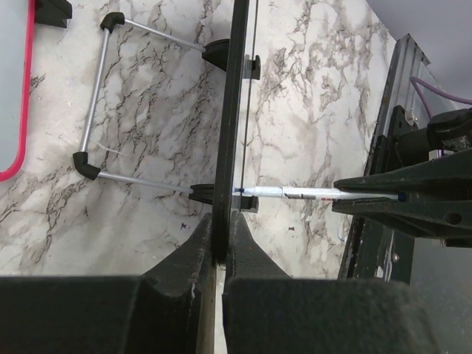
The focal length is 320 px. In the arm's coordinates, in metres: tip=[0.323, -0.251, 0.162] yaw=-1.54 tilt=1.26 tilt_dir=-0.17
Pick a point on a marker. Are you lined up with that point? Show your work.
Marker: at (288, 192)
Going straight down, the gripper lands at: (133, 250)
Error right in the picture: about 0.086 m
Error up in the picture: about 0.039 m
Picture right, in the arm's axes = (cos(yaw), sin(yaw)) = (cos(-1.54), sin(-1.54)) = (0.031, -1.000)
Picture up, in the arm's axes = (-sin(yaw), cos(yaw)) = (1.000, 0.031)
Move = error right * picture right + error up * picture up = 0.086 * (0.031, -1.000) + 0.039 * (1.000, 0.031) = (0.042, -0.085) m
Target = tip + move = (0.323, -0.251) + (0.042, -0.085) = (0.365, -0.336) m
Length of the move = sqrt(0.042^2 + (-0.085)^2) = 0.095 m
Lined up (within 0.02 m)? 0.095 >= 0.02, so no
